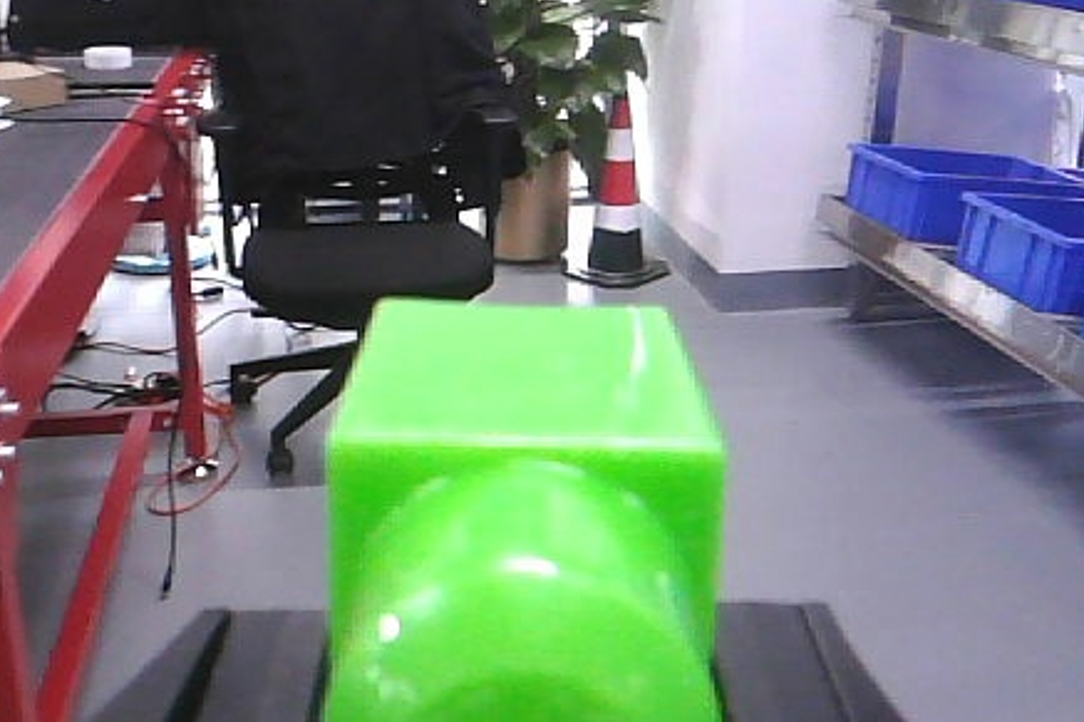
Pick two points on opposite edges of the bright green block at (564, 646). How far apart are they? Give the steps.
Physical size ≈ 2.7 cm
Edge pixels: (332, 643), (709, 649)
Size in pixels = √((709 − 332)² + (649 − 643)²) = 377 px
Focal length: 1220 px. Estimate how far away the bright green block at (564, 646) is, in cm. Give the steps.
Distance from the camera = focal length × physical size ÷ size in pixels = 1220 × 2.7 ÷ 377 = 8.7 cm
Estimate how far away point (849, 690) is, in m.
0.10
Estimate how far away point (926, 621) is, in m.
1.99
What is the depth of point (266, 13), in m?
2.59
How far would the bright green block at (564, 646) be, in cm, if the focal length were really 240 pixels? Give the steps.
Distance from the camera = focal length × physical size ÷ size in pixels = 240 × 2.7 ÷ 377 = 1.7 cm
